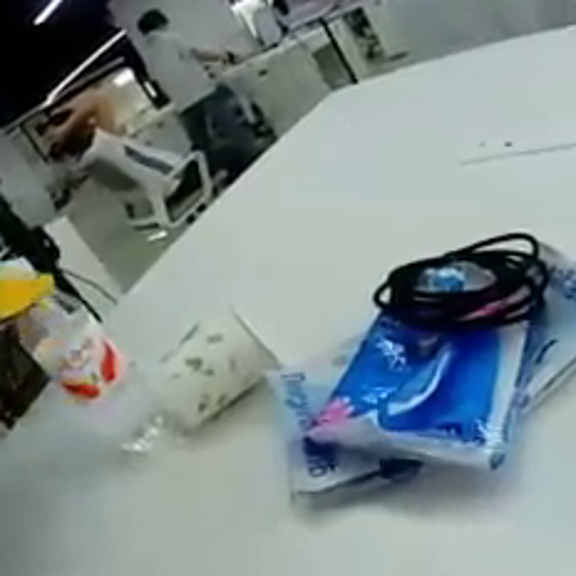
1. Edge to edge, how wide is the paper cup @ (219, 361)?
2.2 inches
2. Before I go further, how long is the paper cup @ (219, 361)?
3.3 inches
3. Depth of the bottle @ (75, 353) from the viewer?
14.4 inches
